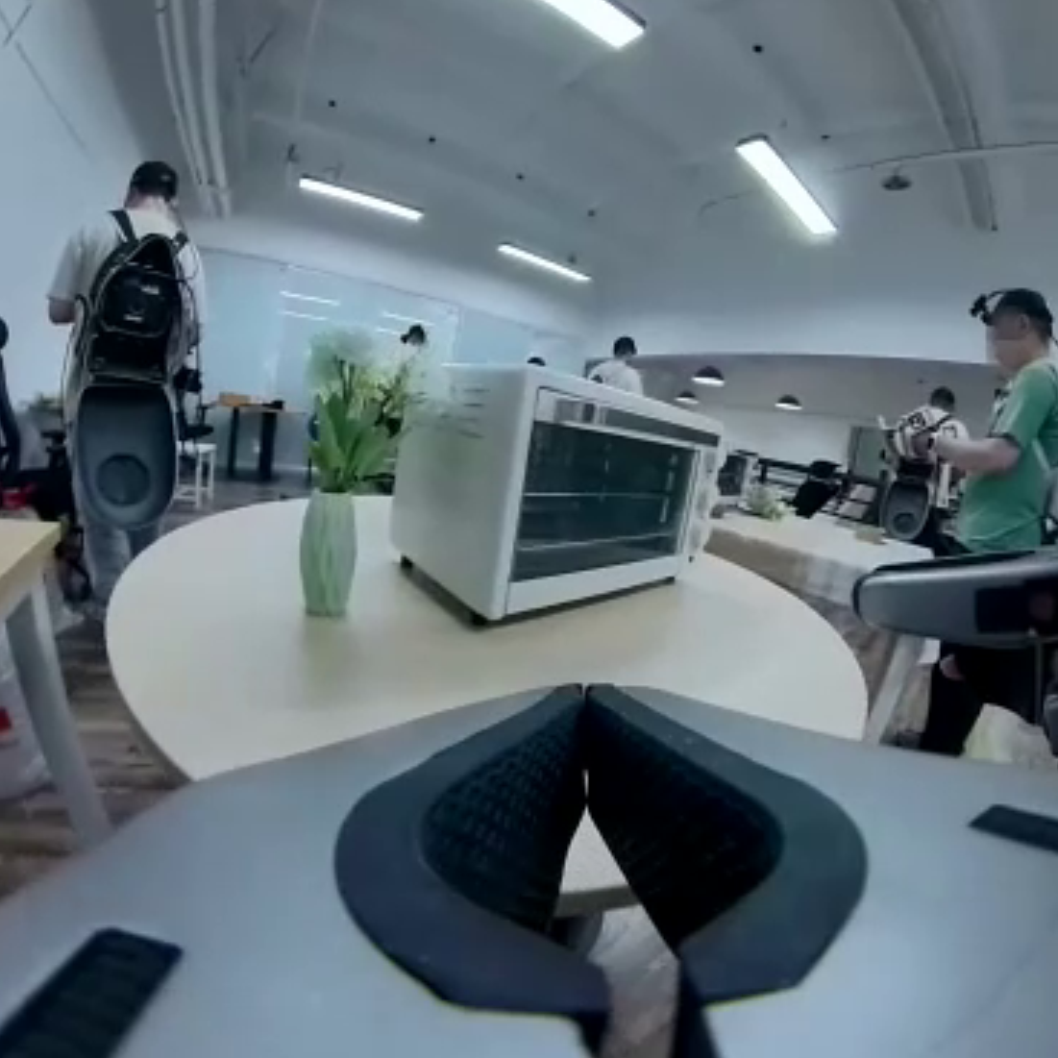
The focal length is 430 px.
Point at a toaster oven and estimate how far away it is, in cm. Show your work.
Location: (554, 485)
Edge pixels: (526, 615), (577, 378)
Apparent size = √((577 - 526)² + (615 - 378)²) = 242 px
True size ≈ 26.2 cm
Depth = focal length × true size / apparent size = 430 × 26.2 / 242 = 46.6 cm
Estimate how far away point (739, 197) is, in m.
4.25
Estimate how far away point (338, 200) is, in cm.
417.3
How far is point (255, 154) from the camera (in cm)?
345.6
